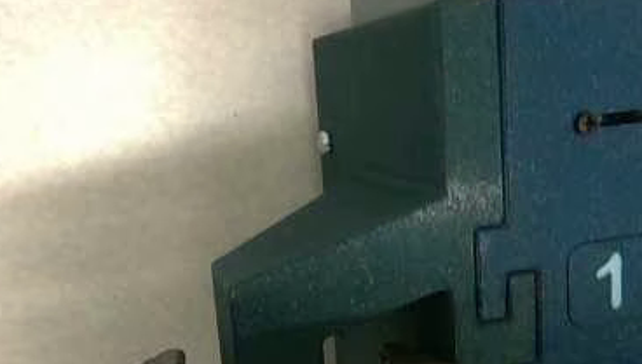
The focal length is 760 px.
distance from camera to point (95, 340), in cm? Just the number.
19.9
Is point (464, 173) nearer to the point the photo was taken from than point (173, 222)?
Yes.
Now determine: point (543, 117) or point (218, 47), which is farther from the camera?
point (218, 47)
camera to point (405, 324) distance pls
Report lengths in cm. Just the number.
13.4
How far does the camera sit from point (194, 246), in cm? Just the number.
20.4
